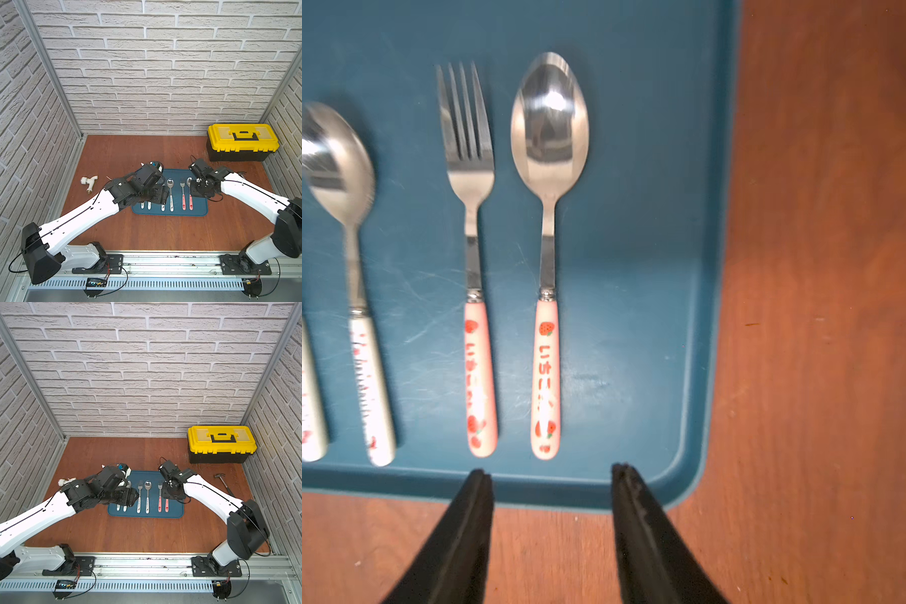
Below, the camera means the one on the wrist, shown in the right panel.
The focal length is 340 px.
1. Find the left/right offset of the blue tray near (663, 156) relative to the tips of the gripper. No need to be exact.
right: 5 cm
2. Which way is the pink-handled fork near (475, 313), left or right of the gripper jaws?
left
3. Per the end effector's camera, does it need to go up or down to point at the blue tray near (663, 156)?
up
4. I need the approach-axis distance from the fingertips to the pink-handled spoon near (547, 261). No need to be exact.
around 10 cm
